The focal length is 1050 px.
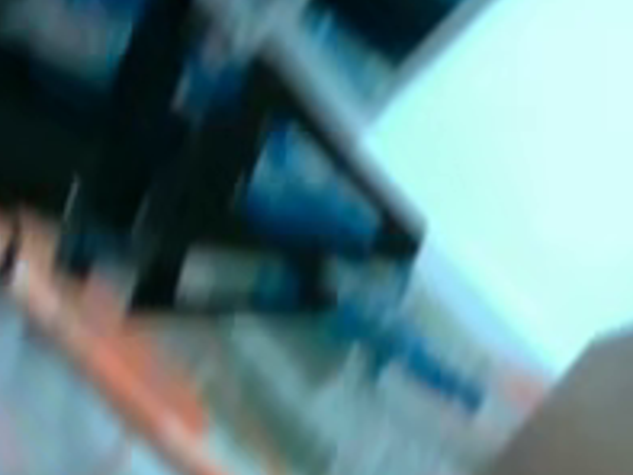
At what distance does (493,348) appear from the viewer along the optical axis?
1.352m

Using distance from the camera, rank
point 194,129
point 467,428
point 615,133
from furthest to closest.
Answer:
point 467,428, point 615,133, point 194,129

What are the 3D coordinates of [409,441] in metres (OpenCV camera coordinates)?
(0.120, 0.260, 1.323)

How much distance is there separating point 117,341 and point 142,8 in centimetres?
91.4

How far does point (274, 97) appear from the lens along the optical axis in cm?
32.1

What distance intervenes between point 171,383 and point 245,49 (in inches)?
37.17

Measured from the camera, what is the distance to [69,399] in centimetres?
119.1

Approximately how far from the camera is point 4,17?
0.346 metres

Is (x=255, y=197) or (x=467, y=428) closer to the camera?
(x=255, y=197)

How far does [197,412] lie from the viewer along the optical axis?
124.2cm

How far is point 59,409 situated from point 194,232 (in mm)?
922

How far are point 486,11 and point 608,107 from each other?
15.5 centimetres

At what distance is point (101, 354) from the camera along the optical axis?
122.2 cm

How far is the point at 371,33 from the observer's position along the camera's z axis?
121.5 cm

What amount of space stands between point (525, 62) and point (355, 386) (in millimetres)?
508

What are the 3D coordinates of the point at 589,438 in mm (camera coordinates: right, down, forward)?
(248, 183, 917)

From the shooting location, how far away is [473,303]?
4.340 ft

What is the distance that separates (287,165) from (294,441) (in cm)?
98.3

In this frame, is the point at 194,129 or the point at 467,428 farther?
the point at 467,428

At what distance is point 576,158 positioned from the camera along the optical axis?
1016 millimetres

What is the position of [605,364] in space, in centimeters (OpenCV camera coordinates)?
(29.9, 13.1, 104.6)

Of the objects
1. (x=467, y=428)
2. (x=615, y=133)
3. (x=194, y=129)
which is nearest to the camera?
(x=194, y=129)
